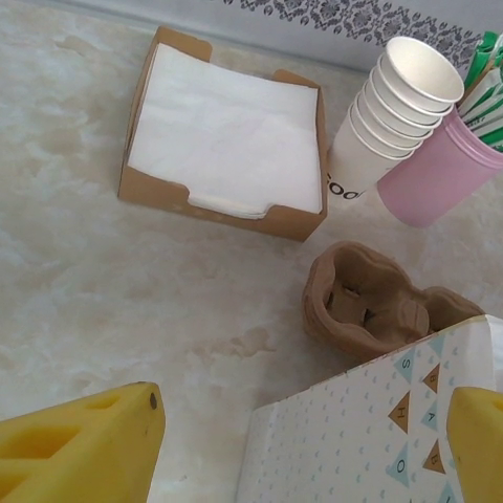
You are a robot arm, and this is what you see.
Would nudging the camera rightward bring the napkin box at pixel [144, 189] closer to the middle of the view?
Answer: no
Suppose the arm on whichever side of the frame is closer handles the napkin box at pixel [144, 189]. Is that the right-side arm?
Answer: no
